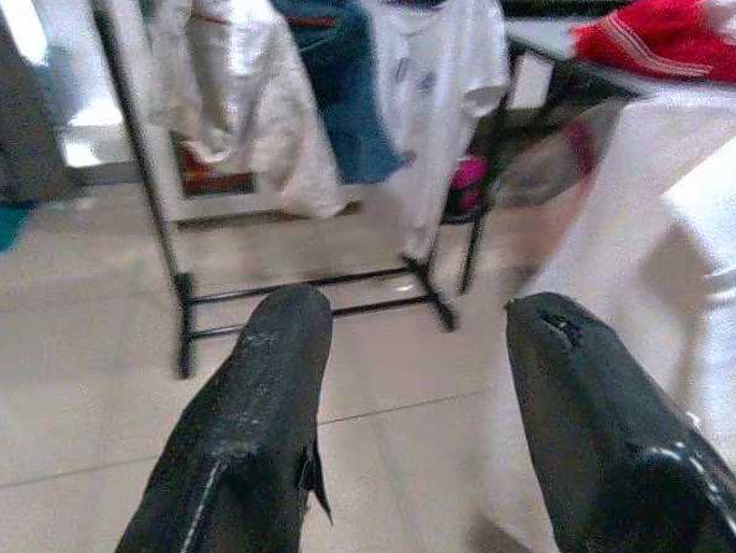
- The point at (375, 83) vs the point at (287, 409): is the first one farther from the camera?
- yes
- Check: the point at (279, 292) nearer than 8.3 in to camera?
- yes
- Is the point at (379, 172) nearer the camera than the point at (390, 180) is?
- yes
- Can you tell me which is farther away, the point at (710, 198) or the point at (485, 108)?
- the point at (485, 108)
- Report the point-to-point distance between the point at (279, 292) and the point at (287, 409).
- approx. 1.4 in
